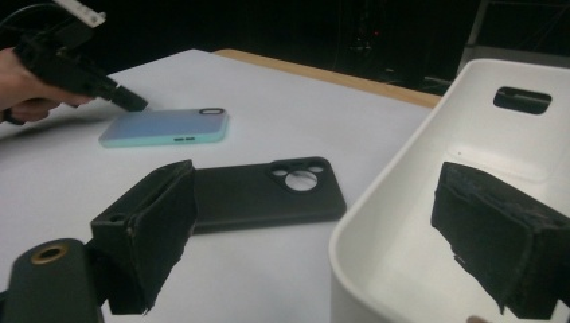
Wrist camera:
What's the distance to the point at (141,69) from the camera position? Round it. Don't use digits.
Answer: fifty-six centimetres
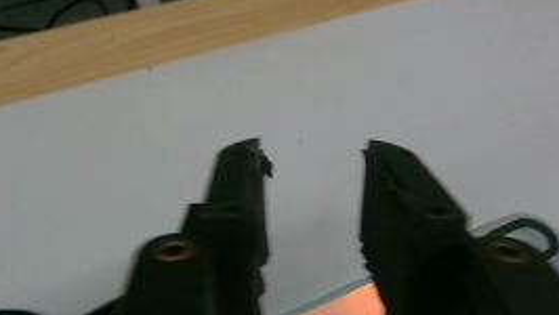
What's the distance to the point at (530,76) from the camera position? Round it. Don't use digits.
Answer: twenty-six centimetres
